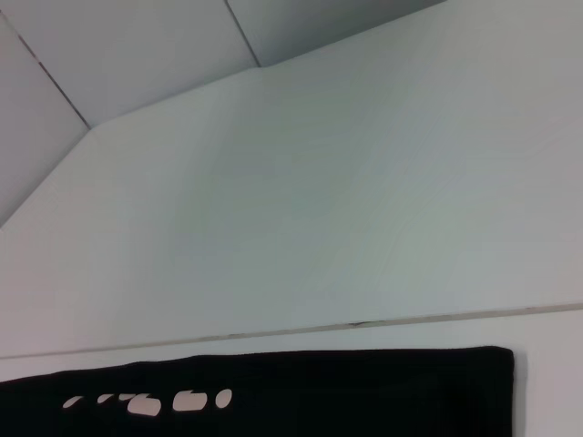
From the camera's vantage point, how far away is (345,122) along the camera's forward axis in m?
0.657

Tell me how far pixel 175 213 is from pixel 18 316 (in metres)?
0.218

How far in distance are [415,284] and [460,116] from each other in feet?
0.729

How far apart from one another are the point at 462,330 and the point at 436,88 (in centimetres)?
34.2

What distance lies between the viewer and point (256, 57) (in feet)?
3.071

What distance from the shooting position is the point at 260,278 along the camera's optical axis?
499mm

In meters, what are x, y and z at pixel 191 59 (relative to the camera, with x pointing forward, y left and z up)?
(0.963, 0.183, 0.279)

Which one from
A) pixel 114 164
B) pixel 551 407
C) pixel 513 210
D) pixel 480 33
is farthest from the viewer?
pixel 114 164

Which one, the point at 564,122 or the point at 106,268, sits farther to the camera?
the point at 106,268

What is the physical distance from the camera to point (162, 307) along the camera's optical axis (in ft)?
1.756

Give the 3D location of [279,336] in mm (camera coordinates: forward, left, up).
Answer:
(431, 14, -91)

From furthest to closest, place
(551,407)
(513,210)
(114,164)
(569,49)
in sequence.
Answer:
(114,164) > (569,49) > (513,210) > (551,407)

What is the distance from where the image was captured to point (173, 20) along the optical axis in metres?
0.918

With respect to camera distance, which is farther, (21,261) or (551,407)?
(21,261)

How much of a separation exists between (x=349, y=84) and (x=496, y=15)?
0.646 ft

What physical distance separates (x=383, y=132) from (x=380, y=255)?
0.641 ft

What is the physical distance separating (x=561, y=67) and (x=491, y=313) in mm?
304

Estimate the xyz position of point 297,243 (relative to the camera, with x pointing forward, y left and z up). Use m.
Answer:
(0.514, 0.000, -0.022)

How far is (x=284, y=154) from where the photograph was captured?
2.185 feet

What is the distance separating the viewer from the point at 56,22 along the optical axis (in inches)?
37.91

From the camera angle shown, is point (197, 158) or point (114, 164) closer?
point (197, 158)

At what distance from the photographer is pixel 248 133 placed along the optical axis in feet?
2.499

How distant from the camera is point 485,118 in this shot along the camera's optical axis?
0.531 meters
